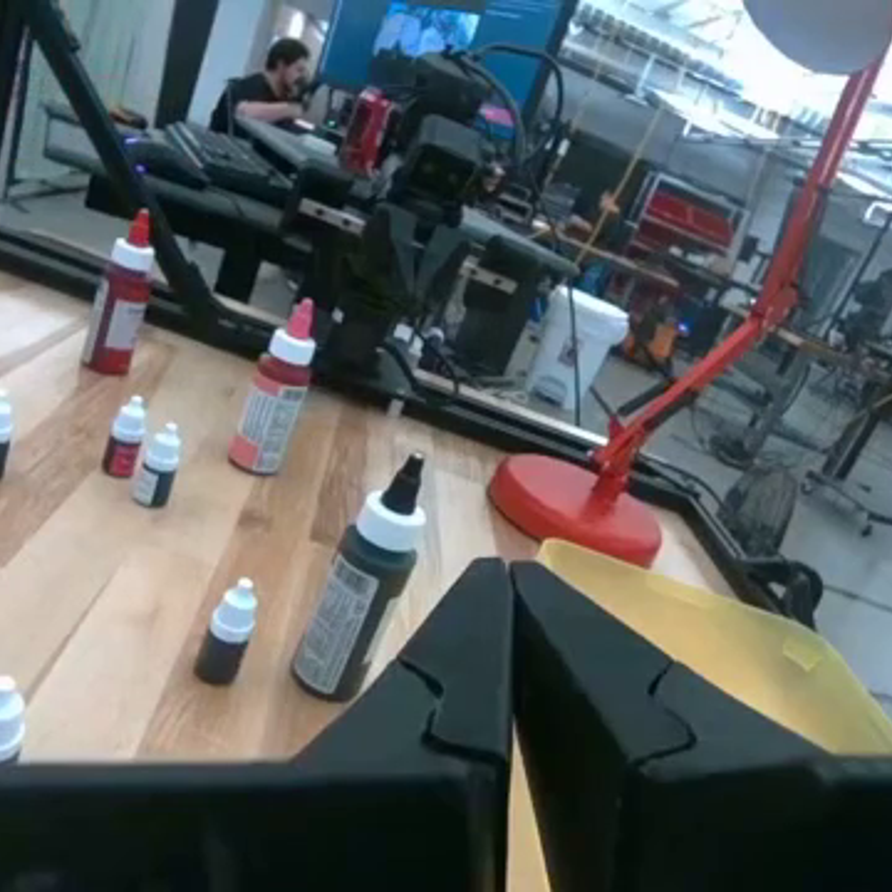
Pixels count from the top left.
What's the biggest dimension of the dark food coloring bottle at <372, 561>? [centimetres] It measures roughly 11.8 cm.
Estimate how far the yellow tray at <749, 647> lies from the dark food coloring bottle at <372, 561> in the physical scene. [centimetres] I'd say 26.2 cm.
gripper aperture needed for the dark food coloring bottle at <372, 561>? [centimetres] Just about 3.0 cm.
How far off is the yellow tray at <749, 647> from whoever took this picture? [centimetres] Roughly 47.2 cm.
